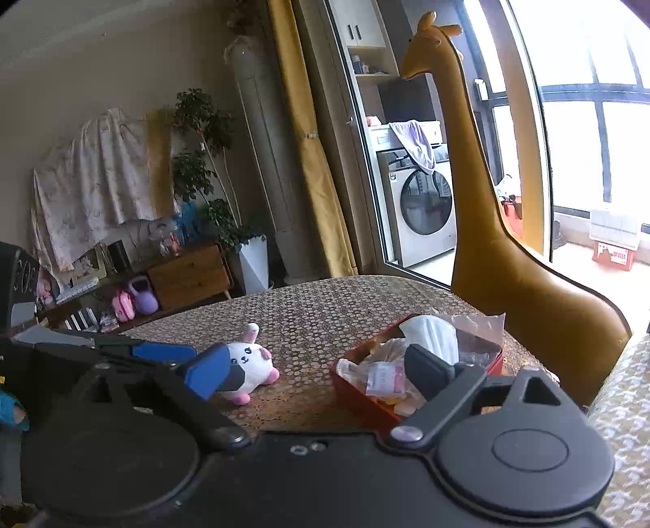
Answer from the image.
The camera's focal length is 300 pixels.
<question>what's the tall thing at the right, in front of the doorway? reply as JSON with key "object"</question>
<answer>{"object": "giraffe-shaped chair or figure"}</answer>
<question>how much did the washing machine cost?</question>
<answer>Can't tell its price from a photo.</answer>
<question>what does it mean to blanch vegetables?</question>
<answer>Boil briefly, then chill in ice water.</answer>
<question>Depth reading at the wooden cabinet near [189, 272] (cm)? Leave out the unit.</question>
<answer>184</answer>
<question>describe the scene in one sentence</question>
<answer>A black gripper reaches over a table with a patterned brown cover in a home, with furniture and a plant behind it and a bright balcony area through the doorway.</answer>
